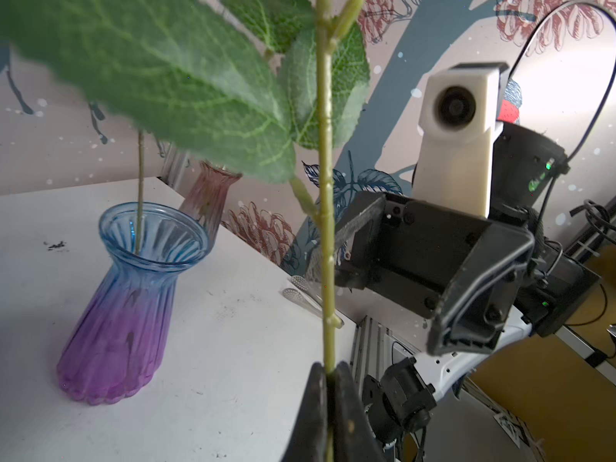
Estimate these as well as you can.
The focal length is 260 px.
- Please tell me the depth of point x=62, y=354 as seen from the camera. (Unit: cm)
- 32.7 cm
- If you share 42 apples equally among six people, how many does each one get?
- Each person gets seven apples.
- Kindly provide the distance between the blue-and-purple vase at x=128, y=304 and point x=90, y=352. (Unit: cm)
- 7.6 cm
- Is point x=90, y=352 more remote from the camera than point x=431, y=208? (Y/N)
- Y
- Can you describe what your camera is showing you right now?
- A plant stem with green leaves is held upright in the dark gripper close to my camera, in front of a white table with glass vases on it. On the right is another robot arm with a black gripper and a white camera-like part. The wall behind is pale, with a pattern of blue-grey branches and reddish flowers.
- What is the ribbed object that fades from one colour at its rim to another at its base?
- A glass vase
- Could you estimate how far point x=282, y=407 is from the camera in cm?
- 44.3 cm
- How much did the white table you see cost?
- I can't tell what the table cost from this photo.
